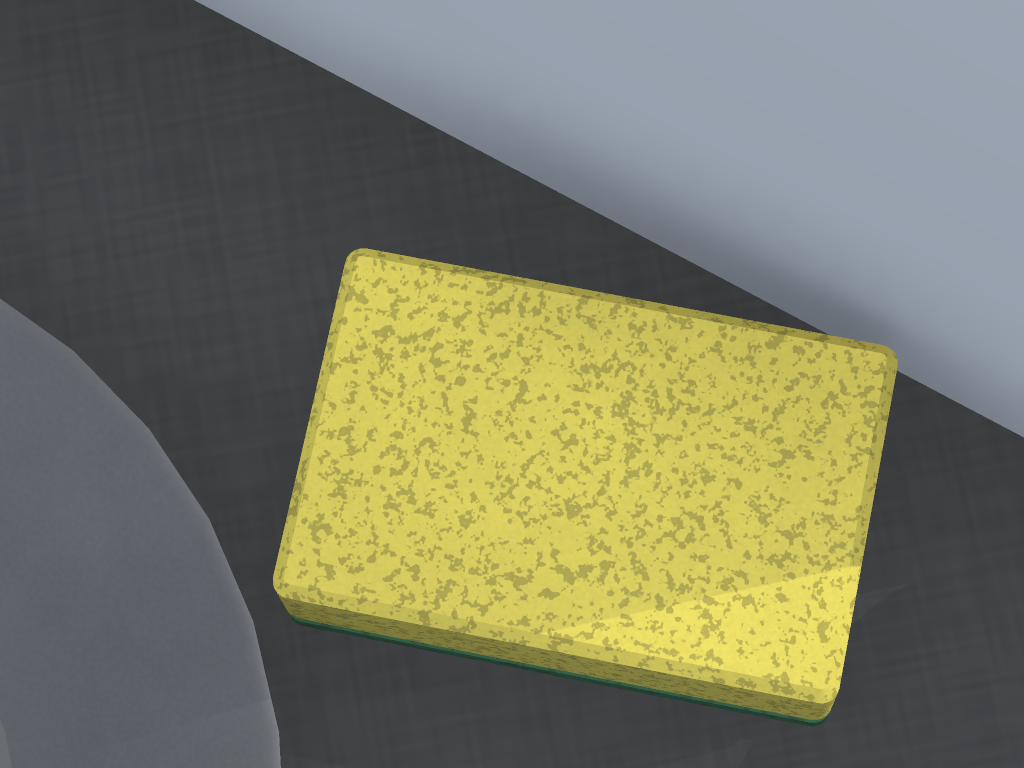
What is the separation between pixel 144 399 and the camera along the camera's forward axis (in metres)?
0.536

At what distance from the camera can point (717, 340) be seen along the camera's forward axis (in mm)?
506

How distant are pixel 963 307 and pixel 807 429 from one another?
0.117 feet

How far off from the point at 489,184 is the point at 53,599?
10.6 cm

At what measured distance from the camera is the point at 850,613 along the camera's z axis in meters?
0.495

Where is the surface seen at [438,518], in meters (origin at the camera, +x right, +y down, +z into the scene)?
(-0.012, 0.022, 0.500)

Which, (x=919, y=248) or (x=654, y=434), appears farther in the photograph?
(x=654, y=434)

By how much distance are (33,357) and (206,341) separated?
0.034m

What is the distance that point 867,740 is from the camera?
51.6 cm

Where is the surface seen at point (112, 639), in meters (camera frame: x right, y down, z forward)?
(-0.067, 0.043, 0.512)

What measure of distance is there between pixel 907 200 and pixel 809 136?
18mm

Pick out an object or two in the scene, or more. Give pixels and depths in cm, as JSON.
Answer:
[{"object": "sponge", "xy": [587, 486], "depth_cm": 50.1}]

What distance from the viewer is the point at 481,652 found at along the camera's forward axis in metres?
0.512

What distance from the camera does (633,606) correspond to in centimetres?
49.5

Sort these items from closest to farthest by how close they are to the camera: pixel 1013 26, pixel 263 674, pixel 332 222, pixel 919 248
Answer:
pixel 1013 26, pixel 919 248, pixel 263 674, pixel 332 222

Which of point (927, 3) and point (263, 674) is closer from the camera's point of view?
point (927, 3)

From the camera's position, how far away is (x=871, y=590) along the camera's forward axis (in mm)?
523

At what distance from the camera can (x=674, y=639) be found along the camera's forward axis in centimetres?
49.4
